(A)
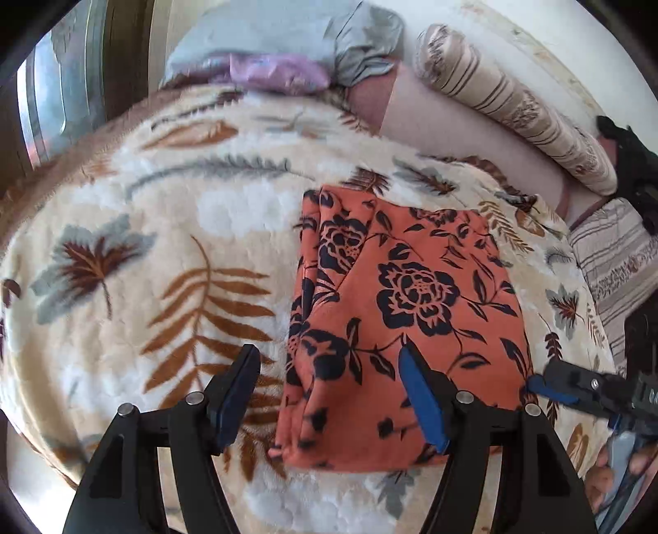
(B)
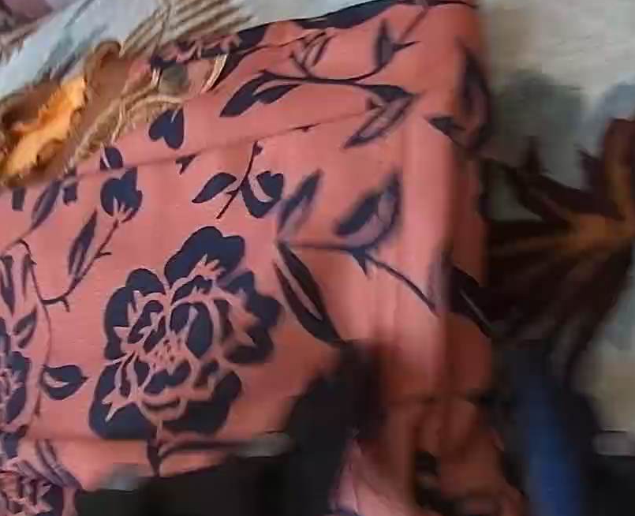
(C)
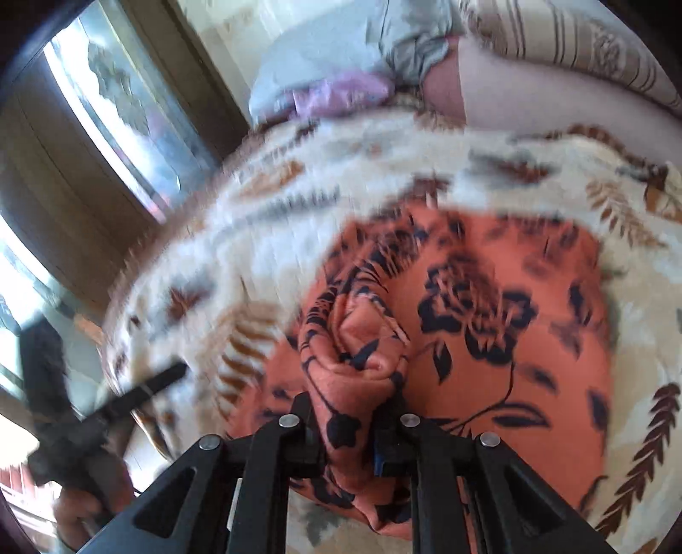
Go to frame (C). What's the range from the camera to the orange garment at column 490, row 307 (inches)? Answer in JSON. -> {"value_in": 7.1}
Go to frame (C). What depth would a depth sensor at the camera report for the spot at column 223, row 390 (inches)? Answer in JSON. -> {"value_in": 8.8}
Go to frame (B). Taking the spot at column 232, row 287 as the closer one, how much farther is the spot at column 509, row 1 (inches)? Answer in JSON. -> {"value_in": 1.0}
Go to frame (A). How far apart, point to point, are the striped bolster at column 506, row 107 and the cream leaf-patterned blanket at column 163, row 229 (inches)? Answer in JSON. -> {"value_in": 26.9}
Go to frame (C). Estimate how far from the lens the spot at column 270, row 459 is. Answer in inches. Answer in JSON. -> {"value_in": 2.4}
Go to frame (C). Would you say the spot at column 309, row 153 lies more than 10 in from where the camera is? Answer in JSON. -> {"value": true}
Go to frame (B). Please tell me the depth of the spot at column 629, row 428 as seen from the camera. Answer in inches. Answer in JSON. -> {"value_in": 3.8}
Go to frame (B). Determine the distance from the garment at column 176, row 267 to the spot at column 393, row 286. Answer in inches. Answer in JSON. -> {"value_in": 3.0}
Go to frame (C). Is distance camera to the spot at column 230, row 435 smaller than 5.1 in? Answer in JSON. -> {"value": false}
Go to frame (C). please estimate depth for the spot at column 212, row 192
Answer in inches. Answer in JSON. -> {"value_in": 20.0}
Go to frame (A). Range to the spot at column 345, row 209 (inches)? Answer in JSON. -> {"value_in": 8.6}
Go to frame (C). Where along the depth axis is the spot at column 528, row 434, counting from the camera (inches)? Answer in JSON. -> {"value_in": 4.8}
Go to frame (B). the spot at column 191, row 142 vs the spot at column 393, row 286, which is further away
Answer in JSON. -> {"value": "spot at column 191, row 142"}
